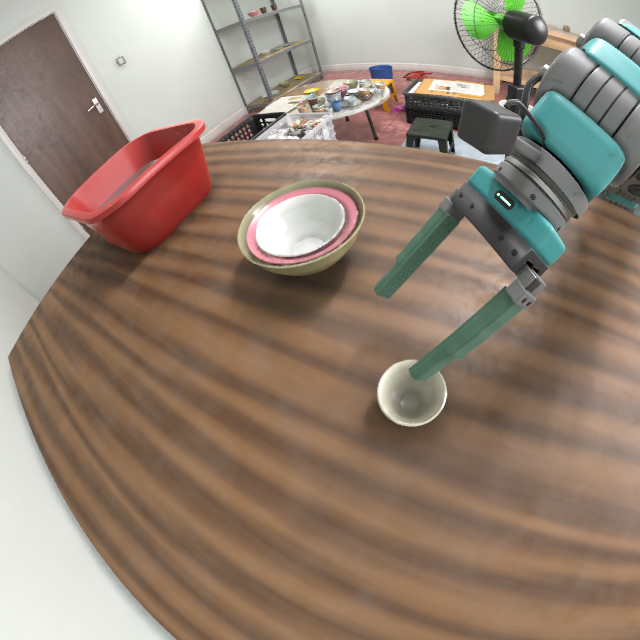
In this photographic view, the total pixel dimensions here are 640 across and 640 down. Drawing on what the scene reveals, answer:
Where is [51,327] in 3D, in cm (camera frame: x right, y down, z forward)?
(-63.6, 1.8, 54.1)

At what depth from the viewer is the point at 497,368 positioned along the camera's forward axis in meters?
0.293

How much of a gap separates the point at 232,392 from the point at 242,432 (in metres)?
0.052

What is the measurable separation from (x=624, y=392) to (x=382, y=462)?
30.1cm

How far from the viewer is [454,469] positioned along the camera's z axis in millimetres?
254

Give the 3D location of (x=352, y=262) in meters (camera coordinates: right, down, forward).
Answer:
(0.044, -0.078, 0.413)

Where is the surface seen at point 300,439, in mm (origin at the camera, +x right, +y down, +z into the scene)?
(-20, 125, 307)

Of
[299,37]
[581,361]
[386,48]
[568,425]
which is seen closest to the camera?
[568,425]

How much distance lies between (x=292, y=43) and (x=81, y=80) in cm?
234.8

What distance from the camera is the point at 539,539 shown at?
0.191 m

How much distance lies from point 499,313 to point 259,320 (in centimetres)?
29.5

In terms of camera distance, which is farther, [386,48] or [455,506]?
[386,48]

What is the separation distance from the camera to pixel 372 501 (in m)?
0.258

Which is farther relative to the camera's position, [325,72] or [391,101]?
[325,72]

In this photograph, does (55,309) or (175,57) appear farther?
(175,57)

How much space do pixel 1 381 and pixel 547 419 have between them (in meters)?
1.059

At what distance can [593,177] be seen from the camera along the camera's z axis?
11.7 cm

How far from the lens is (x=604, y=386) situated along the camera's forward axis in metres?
0.242

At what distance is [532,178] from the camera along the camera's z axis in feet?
0.474

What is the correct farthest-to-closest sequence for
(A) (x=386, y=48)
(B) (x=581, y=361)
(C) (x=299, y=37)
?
(C) (x=299, y=37), (A) (x=386, y=48), (B) (x=581, y=361)

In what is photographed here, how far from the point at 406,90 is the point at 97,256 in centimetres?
231.5

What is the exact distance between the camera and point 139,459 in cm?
33.1

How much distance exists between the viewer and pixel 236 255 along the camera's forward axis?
0.477 meters
